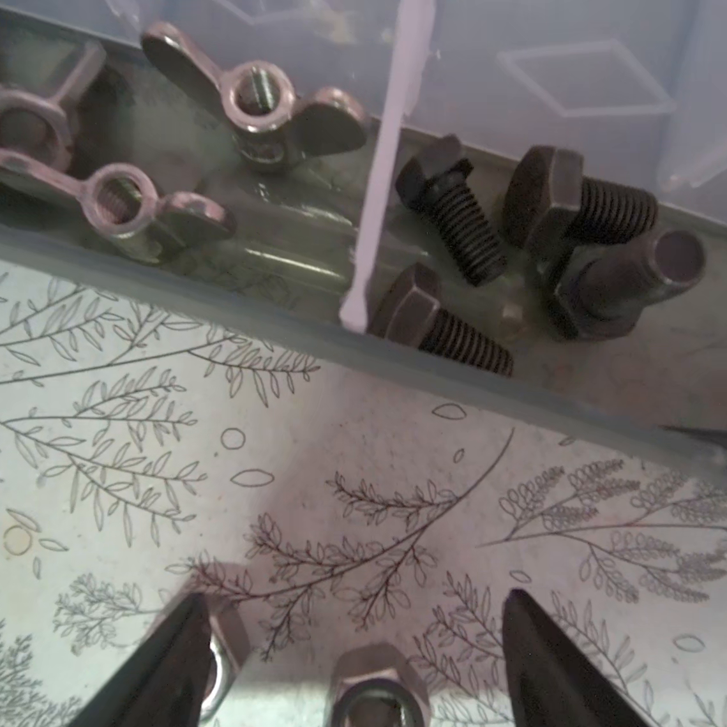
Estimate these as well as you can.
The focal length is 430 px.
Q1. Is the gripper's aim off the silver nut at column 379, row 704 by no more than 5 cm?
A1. yes

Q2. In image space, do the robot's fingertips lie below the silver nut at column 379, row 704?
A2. no

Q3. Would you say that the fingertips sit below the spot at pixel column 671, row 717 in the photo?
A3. no

